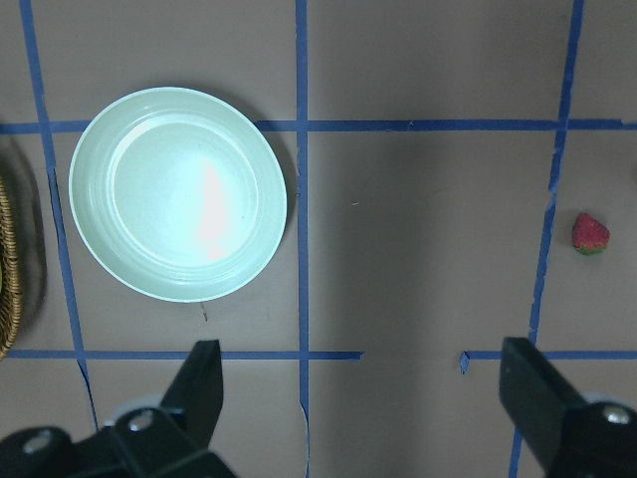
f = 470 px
### Q: lateral offset of the mint-green plate at (177,186) from the end effector's fingertips. Use centimeters.
15.8 cm to the left to line up with the mint-green plate at (177,186).

### in the cam frame, jaws up or down toward the mint-green plate at (177,186)
Direction: up.

### What advance is still needed to bring the fingertips level with the mint-green plate at (177,186) (centimeters)?
Close to 28.7 cm.

